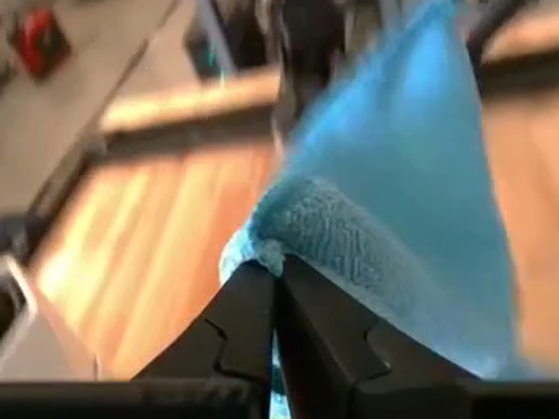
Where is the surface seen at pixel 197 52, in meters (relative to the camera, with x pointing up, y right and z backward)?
(0.637, -0.335, -2.029)

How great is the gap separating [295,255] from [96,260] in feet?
1.79

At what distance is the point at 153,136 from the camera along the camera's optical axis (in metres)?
0.77

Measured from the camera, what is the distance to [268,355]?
0.07m

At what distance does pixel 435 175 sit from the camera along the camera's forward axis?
15.7cm

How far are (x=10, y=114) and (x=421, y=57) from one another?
3990 millimetres

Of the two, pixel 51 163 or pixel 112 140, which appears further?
pixel 51 163

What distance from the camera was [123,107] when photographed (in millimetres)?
891

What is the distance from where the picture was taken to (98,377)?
1.445 ft

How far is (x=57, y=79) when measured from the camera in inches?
148.88

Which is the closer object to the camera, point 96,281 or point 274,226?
point 274,226

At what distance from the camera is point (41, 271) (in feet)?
2.02

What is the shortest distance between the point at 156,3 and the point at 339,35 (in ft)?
13.90

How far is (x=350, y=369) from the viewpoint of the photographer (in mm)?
63

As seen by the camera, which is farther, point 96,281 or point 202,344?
point 96,281

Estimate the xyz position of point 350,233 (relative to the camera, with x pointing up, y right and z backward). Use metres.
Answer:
(-0.005, 0.016, -0.119)

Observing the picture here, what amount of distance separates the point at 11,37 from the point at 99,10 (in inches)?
47.87

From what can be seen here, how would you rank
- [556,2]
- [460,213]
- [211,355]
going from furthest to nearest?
[556,2] → [460,213] → [211,355]

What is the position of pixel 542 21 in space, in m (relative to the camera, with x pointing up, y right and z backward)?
(0.252, 0.350, -0.702)

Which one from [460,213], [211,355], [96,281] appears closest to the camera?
[211,355]

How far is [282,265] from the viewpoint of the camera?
0.10 metres

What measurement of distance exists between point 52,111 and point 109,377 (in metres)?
3.36

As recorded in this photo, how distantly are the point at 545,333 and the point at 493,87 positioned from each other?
330mm
